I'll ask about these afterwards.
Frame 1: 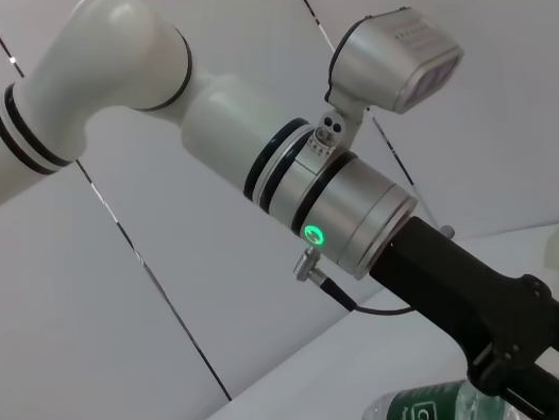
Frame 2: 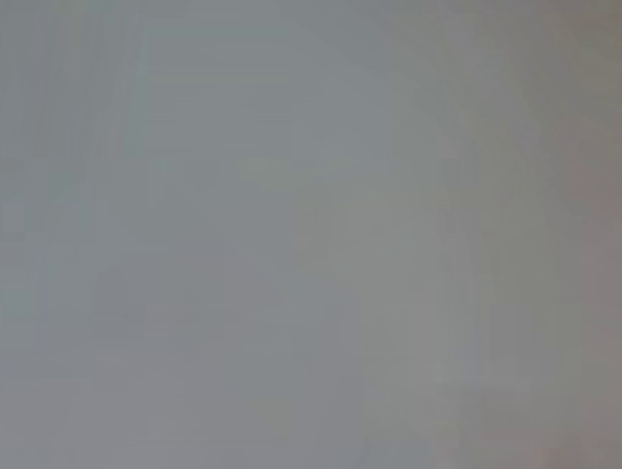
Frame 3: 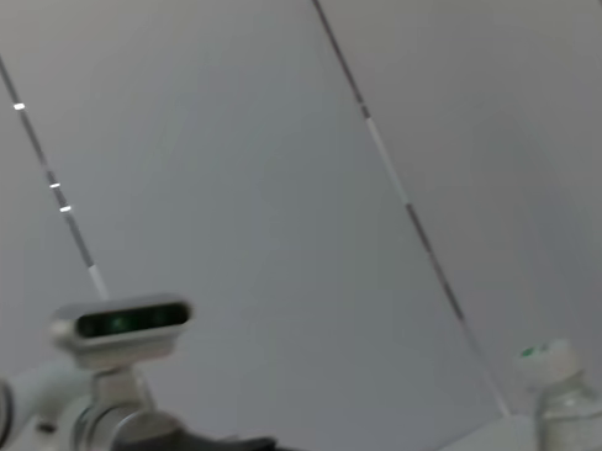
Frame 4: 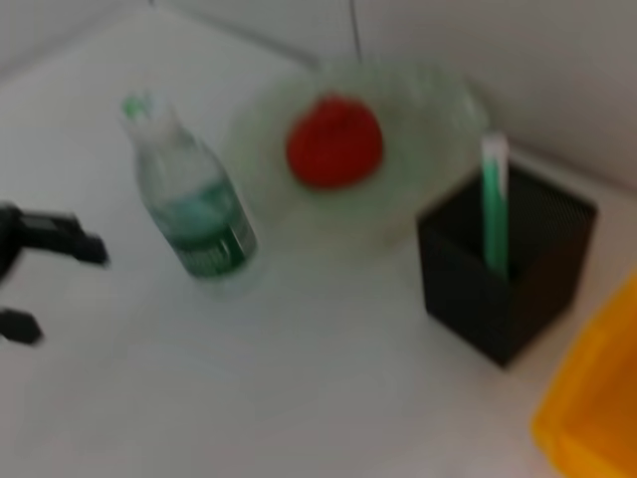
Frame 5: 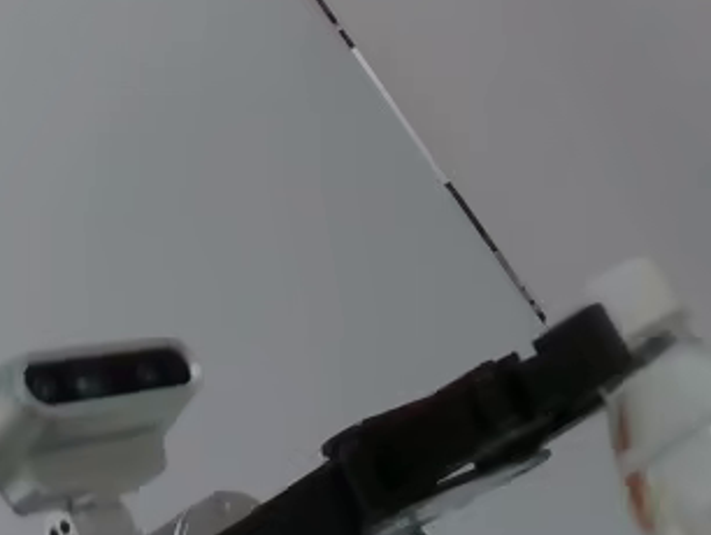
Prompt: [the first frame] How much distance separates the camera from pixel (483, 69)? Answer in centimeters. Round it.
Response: It's about 74 centimetres away.

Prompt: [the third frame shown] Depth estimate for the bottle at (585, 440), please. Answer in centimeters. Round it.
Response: Roughly 41 centimetres from the viewpoint.

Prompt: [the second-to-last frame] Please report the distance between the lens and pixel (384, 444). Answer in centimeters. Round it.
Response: Pixel (384, 444) sits about 38 centimetres away.

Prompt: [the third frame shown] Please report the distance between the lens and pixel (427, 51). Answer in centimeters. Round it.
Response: 84 centimetres.

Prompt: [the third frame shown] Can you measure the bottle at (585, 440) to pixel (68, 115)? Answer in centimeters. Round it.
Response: roughly 67 centimetres

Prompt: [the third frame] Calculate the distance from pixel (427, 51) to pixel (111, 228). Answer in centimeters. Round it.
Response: Roughly 41 centimetres.

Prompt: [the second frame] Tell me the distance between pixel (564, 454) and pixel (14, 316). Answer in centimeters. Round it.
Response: It's about 8 centimetres.

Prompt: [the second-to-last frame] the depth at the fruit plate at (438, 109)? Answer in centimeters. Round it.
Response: 53 centimetres from the camera.

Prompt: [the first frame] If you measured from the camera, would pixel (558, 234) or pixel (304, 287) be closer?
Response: I'd say pixel (558, 234).

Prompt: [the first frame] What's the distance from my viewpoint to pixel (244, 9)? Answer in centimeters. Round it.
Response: It's roughly 91 centimetres from the lens.

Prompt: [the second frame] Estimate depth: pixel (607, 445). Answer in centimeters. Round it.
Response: Approximately 20 centimetres.

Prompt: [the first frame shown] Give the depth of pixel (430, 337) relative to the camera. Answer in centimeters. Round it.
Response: Roughly 67 centimetres from the viewpoint.

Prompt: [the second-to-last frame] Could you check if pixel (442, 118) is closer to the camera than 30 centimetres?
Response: no

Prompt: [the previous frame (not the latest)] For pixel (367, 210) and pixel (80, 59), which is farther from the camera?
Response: The farther one is pixel (80, 59).

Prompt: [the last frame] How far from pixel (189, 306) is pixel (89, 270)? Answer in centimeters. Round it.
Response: Around 7 centimetres, point to point.

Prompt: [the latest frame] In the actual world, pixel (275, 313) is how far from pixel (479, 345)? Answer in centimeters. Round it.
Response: 14 centimetres or so.

